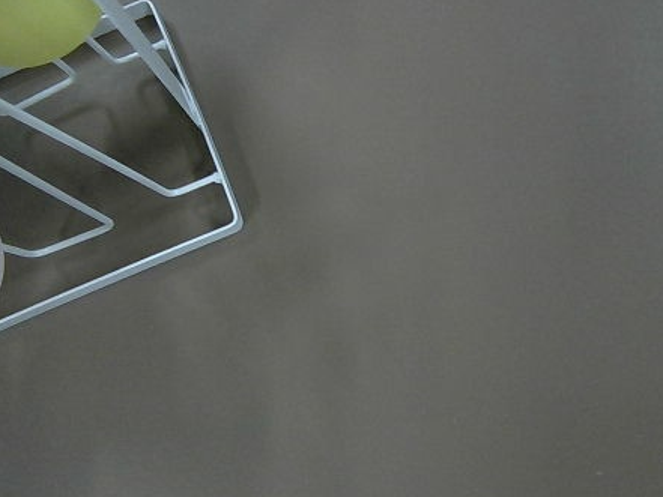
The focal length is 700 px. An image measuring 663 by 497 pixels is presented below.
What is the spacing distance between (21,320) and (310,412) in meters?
0.150

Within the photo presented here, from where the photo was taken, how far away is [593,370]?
33.3 cm

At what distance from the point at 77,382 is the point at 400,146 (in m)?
0.198

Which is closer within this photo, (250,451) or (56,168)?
(250,451)

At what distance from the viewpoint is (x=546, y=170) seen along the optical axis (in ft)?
1.142

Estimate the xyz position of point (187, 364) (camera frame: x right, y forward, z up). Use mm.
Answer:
(-70, 346, -56)

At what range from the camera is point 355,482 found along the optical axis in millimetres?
333

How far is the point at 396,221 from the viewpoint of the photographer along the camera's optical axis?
13.77 inches

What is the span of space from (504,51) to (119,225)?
0.218 metres

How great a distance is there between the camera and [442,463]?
0.332m

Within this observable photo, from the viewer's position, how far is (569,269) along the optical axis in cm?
34.0

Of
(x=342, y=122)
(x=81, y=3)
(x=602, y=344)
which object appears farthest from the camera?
(x=342, y=122)

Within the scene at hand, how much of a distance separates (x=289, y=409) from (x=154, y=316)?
0.081 meters

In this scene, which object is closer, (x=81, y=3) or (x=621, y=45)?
(x=81, y=3)

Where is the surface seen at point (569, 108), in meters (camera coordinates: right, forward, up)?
(0.122, 0.352, 0.072)

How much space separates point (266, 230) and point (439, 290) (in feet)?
0.300

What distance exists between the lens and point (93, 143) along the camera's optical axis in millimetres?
365

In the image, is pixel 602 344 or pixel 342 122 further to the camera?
pixel 342 122

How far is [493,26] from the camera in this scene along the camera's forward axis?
36.1 centimetres

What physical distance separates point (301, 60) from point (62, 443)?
22.4 cm

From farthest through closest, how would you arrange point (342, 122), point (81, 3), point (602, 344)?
point (342, 122) → point (602, 344) → point (81, 3)

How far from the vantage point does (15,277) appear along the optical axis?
0.357m

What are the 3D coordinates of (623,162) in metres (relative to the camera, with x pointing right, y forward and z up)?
(0.147, 0.346, 0.043)
